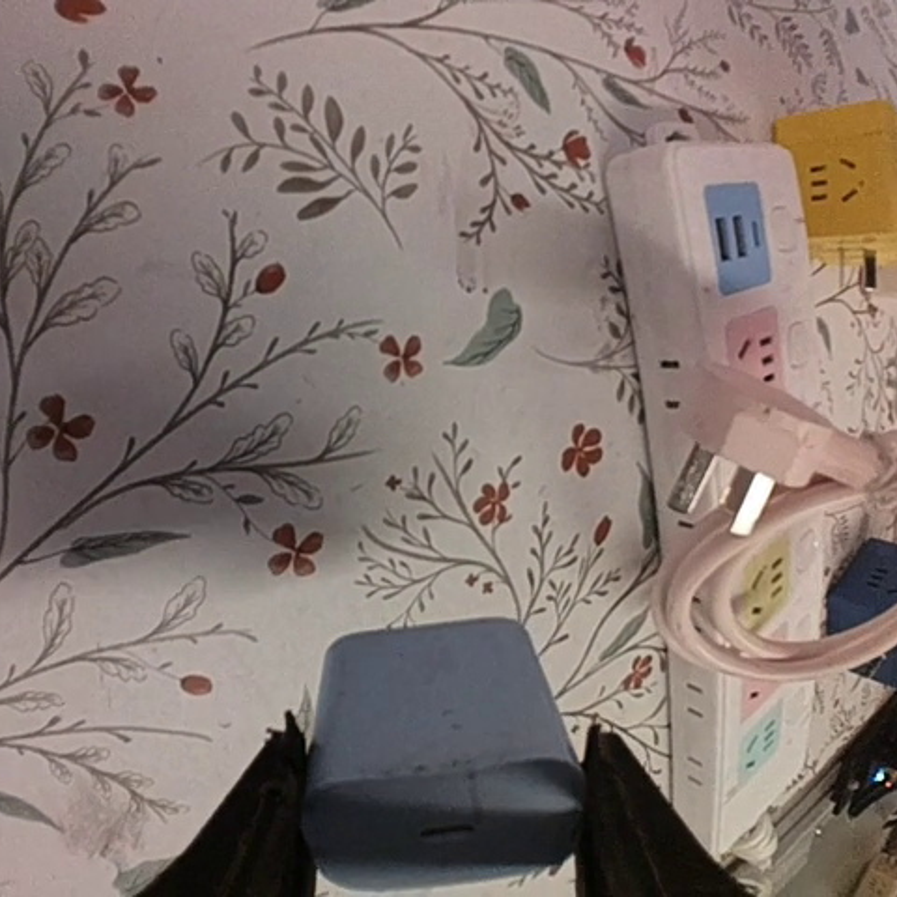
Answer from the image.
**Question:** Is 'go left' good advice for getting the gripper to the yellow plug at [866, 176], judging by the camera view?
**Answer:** no

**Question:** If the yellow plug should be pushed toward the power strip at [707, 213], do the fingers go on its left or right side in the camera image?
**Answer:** right

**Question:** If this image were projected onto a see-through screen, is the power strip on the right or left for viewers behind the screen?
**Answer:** left

